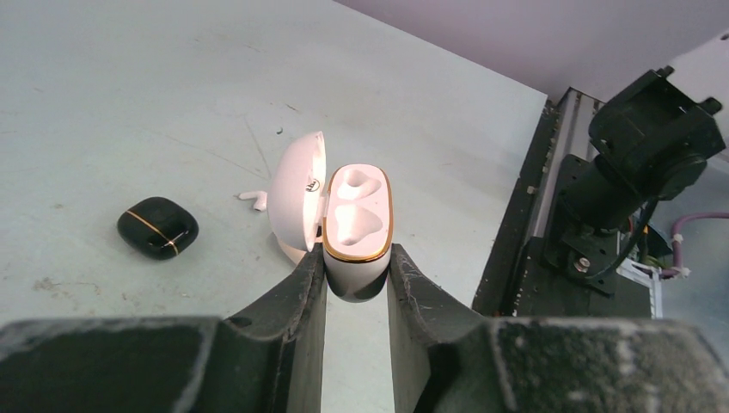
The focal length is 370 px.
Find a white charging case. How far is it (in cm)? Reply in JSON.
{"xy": [350, 208], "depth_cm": 12.5}
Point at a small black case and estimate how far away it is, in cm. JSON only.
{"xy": [158, 228], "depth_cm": 26.8}
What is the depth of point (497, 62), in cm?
64.4
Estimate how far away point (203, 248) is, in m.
0.291
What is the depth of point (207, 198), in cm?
32.4
